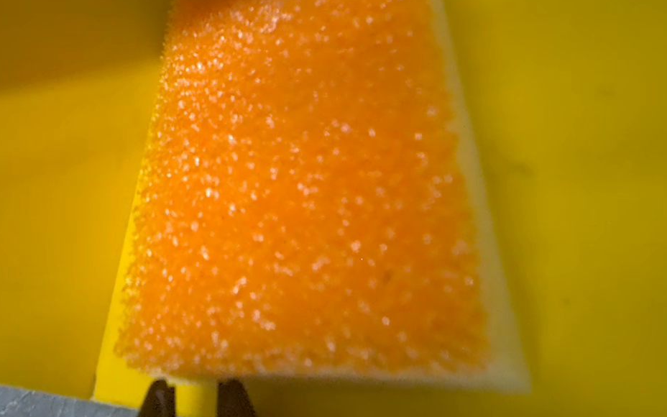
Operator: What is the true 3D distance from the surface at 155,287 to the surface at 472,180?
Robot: 6.3 cm
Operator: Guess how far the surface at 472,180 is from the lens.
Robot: 8.5 cm
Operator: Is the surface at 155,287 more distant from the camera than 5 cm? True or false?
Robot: true
